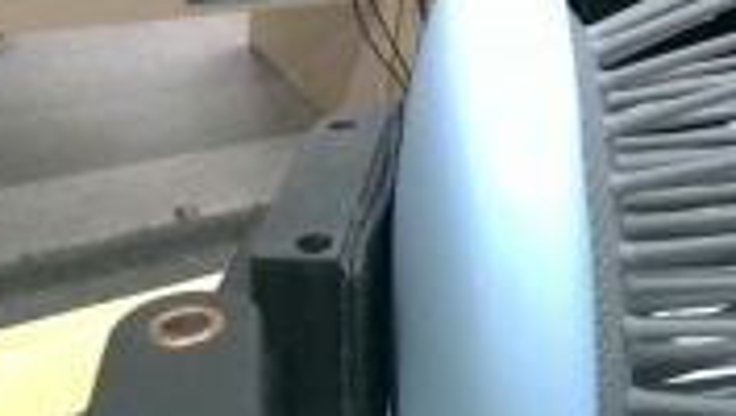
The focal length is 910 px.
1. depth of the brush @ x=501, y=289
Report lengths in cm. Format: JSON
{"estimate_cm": 7.3}
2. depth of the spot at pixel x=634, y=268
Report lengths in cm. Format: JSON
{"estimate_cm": 8.6}
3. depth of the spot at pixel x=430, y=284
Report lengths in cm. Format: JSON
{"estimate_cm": 7.8}
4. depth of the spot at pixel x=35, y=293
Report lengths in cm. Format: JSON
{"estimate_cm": 134.7}
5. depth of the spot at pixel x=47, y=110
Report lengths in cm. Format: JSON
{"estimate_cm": 176.5}
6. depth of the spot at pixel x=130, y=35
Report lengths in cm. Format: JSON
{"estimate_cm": 207.4}
